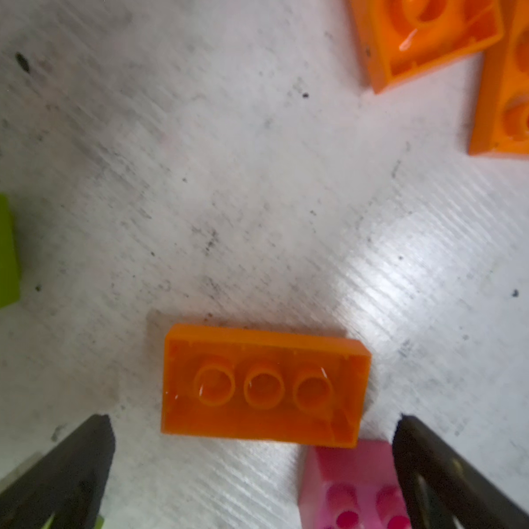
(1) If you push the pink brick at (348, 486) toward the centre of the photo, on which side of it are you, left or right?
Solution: right
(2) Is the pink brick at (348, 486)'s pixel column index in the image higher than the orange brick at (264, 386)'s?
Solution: yes
